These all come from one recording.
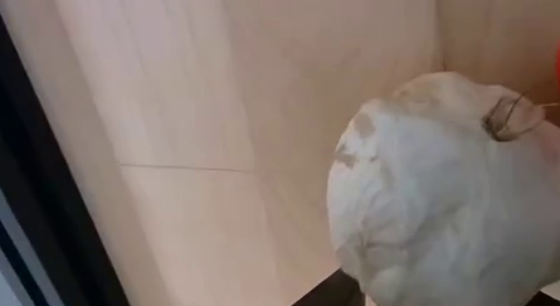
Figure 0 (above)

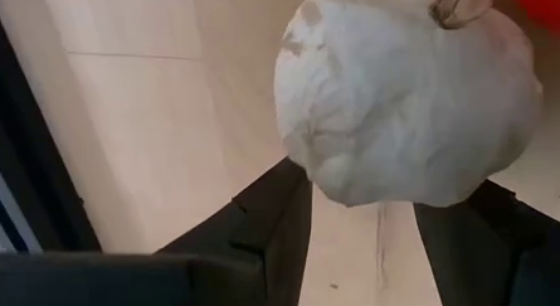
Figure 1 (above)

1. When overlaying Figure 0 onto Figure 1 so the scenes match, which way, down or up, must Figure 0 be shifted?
Up
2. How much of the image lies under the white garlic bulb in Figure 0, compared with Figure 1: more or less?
Less
